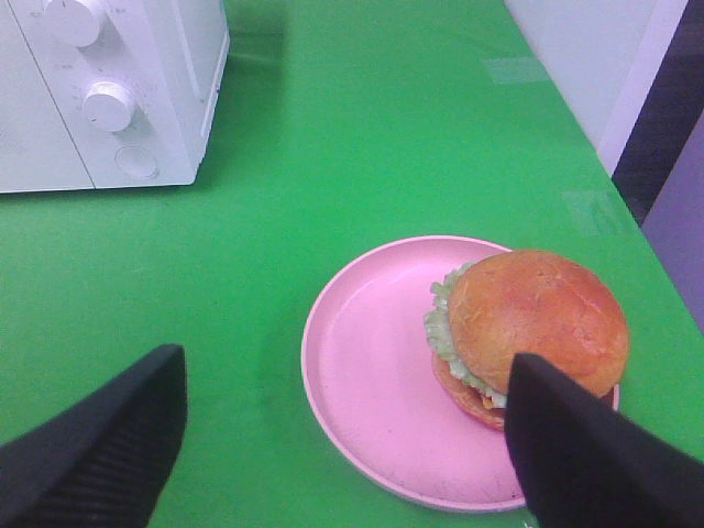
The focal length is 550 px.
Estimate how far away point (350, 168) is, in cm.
55.1
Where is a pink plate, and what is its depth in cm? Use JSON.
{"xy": [373, 374], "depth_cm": 39.4}
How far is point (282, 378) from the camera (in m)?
0.40
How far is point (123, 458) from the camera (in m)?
0.09
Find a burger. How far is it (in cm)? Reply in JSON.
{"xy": [528, 323], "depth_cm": 31.2}
